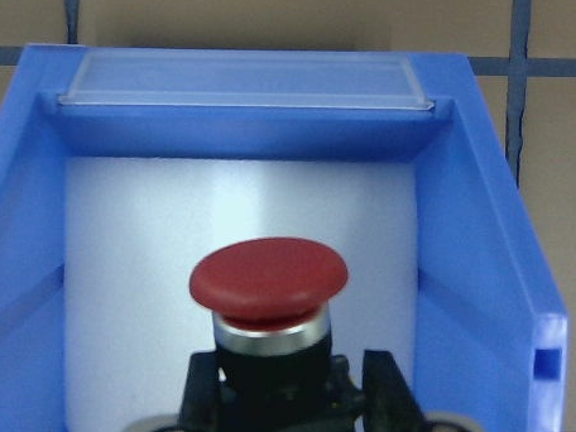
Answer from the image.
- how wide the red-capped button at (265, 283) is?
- Looks like 4.0 centimetres.
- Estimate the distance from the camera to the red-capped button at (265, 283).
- It's about 15.1 centimetres away.
